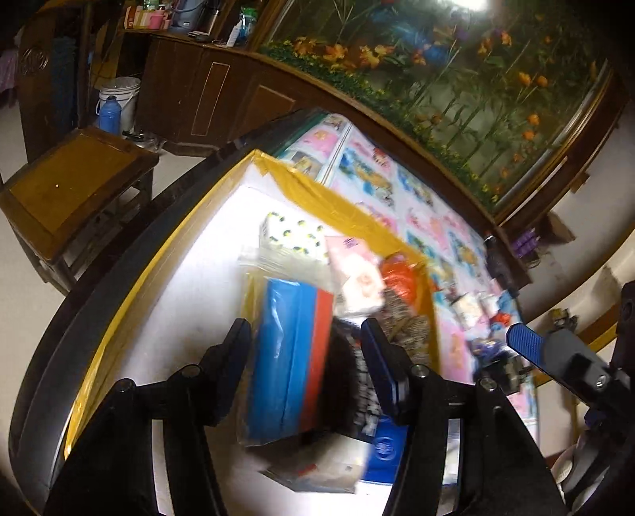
<question>quick check: point [360, 284] or point [364, 126] closer to cam? Answer in a sentence.</question>
<answer>The nearer to the camera, of point [360, 284] and point [364, 126], is point [360, 284].</answer>
<question>Which one is closer up, point [240, 132] or point [241, 216]? Answer in a sentence.</question>
<answer>Of point [240, 132] and point [241, 216], the camera is closer to point [241, 216].</answer>
<question>Is point [361, 420] in excess of 300 millimeters from the lens? Answer yes or no.</question>
<answer>No</answer>
<question>How far is point [438, 209] from where the picture was taken? Answer in a sentence.</question>
<answer>The camera is separated from point [438, 209] by 552 millimeters.</answer>
